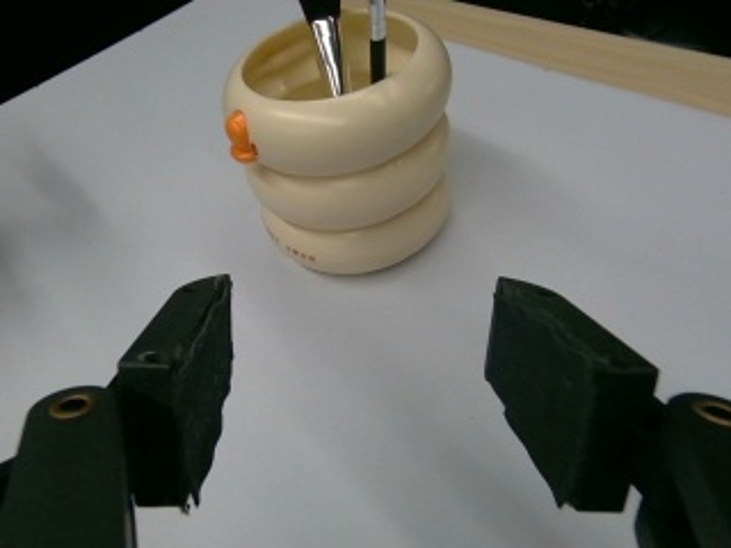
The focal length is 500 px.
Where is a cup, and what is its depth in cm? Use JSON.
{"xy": [341, 154], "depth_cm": 19.8}
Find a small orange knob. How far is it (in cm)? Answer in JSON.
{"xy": [243, 154], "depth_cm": 21.2}
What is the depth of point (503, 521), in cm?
17.6
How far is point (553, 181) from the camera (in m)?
0.275
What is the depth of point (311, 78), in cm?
26.2
